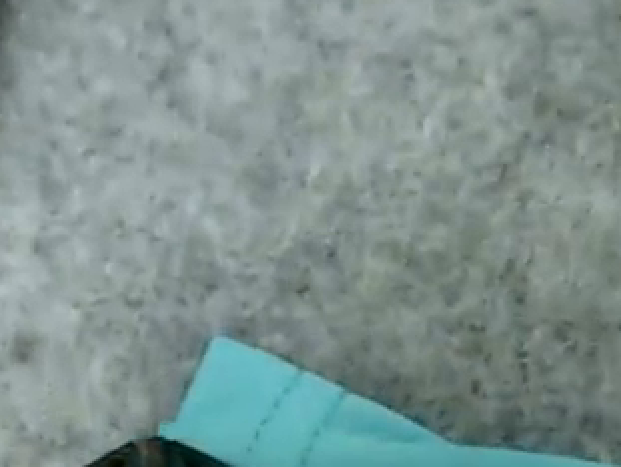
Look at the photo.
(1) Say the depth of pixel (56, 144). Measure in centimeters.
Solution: About 11.1 cm
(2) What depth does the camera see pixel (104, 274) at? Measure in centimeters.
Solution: About 11.4 cm
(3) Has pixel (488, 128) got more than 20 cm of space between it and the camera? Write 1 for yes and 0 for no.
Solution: 0
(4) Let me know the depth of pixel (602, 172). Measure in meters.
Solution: About 0.123 m
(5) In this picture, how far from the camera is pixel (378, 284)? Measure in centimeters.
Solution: About 12.0 cm
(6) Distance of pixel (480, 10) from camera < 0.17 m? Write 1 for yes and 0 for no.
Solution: 1
